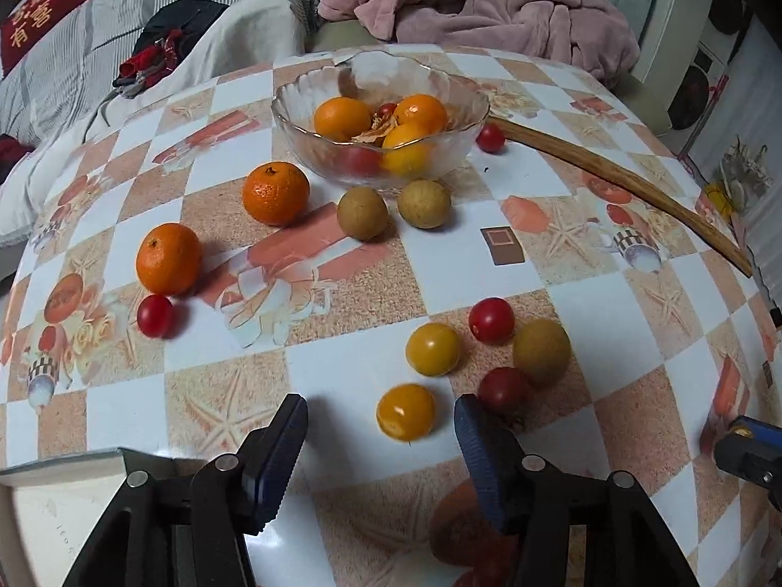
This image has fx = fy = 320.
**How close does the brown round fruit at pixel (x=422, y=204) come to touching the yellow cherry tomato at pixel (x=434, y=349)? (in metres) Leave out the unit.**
0.056

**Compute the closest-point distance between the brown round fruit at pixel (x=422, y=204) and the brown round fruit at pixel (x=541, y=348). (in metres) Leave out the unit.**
0.067

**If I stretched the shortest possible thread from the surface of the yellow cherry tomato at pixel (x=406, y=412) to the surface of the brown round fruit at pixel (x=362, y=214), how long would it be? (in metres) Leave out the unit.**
0.076

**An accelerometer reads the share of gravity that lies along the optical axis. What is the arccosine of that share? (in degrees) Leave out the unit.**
29

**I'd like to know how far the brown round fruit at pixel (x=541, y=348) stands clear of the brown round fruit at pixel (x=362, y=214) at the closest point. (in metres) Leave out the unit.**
0.080

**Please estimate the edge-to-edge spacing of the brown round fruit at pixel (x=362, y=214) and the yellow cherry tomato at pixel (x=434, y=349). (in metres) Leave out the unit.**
0.056

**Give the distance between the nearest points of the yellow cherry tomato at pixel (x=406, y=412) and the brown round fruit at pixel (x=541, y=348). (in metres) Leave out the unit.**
0.036

